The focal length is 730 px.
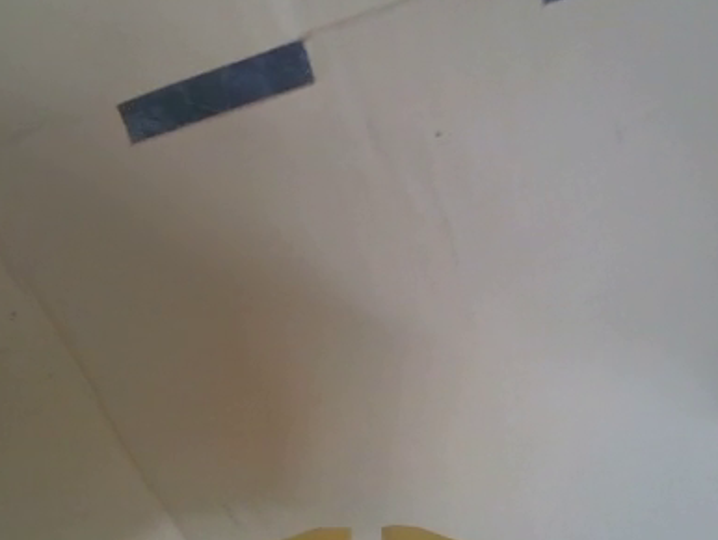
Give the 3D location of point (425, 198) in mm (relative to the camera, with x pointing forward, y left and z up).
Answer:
(98, -9, 9)

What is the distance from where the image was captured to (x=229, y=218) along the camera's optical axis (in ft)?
0.306

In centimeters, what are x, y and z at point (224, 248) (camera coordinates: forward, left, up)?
(9.4, 1.7, 0.3)

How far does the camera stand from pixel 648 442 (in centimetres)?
11.9

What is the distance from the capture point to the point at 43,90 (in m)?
0.084

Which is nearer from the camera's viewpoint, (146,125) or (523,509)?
(146,125)

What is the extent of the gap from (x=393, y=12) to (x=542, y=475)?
0.245ft

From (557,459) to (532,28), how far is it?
66mm

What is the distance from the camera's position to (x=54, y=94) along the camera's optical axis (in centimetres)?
8.5

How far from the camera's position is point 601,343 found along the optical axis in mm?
111

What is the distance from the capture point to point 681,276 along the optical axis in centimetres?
10.9

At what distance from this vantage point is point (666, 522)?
0.126 meters

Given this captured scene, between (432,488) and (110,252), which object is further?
(432,488)

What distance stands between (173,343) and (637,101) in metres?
0.070

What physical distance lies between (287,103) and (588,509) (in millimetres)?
83

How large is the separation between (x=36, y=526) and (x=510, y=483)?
7.1 centimetres

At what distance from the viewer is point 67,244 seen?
0.296 ft

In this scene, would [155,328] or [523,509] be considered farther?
[523,509]

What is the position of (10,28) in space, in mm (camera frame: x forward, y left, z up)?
(82, 39, 27)

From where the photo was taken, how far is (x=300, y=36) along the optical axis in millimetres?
88

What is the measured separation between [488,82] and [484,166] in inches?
0.42
